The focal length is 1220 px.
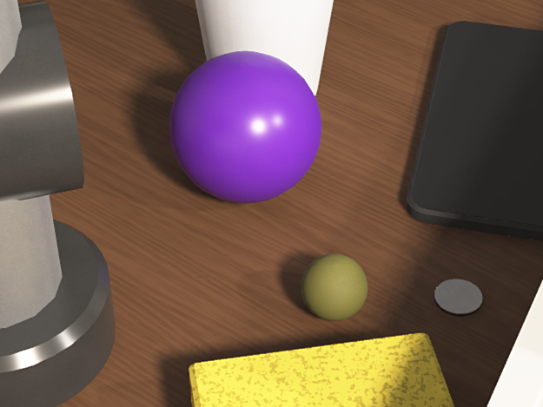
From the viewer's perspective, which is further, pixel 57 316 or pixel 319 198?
pixel 319 198

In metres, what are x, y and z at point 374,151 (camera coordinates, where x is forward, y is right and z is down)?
(0.574, 0.049, -0.025)

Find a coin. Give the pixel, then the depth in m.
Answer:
(458, 298), 0.499 m

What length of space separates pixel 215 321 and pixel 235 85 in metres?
0.098

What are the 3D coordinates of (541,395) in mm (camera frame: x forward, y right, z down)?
(379, 84, 60)

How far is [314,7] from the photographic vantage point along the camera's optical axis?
1.816ft

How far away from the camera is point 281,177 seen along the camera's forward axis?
51.4 centimetres

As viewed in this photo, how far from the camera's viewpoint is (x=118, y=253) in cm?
52.2

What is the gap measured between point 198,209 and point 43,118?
6.59 inches

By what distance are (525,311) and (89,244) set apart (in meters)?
0.178

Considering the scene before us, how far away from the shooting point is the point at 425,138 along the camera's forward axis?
56.8 centimetres

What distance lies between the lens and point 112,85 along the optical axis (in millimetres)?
614

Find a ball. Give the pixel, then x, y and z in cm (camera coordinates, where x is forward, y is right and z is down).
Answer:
(245, 127), at (50.0, -1.1, -3.1)

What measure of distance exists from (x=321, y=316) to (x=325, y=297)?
0.011 metres

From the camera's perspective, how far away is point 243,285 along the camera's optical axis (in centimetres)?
50.8

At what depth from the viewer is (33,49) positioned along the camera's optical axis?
0.385m

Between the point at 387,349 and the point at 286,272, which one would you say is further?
the point at 286,272

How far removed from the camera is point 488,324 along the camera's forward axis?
1.609 feet

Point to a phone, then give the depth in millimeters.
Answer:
(503, 132), 572 millimeters

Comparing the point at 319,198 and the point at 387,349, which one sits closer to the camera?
the point at 387,349
